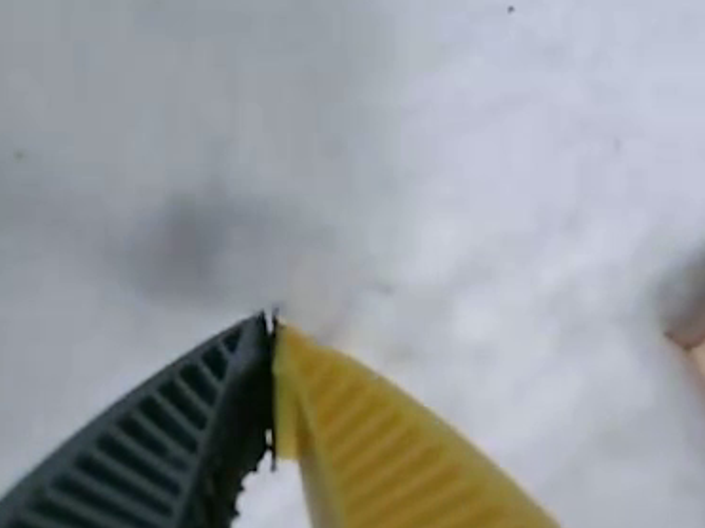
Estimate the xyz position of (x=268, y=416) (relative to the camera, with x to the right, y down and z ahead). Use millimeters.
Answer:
(-12, 22, 124)

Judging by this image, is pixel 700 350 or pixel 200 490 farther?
pixel 700 350

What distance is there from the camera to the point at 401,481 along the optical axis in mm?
99

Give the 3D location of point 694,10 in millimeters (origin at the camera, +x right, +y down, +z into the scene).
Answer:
(50, -38, 127)

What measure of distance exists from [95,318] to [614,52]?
87 mm

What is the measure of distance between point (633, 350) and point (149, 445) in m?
0.078

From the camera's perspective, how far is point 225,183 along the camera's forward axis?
0.126m

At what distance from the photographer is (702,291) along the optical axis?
0.138m

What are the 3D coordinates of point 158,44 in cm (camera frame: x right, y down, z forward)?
(-2.8, -3.2, 12.1)

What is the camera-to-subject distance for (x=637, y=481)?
0.145 metres

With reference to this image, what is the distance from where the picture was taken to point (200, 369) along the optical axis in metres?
0.112

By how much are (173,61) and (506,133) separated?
50mm

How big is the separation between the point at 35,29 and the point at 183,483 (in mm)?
67

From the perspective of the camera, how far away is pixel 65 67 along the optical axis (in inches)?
4.73

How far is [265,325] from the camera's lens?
130 millimetres

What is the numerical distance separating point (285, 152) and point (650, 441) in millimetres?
75

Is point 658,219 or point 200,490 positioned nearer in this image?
point 200,490

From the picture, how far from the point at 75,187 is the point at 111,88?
0.016 metres

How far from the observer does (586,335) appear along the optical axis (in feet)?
0.452

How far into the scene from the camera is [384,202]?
129 millimetres

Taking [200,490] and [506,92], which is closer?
[200,490]
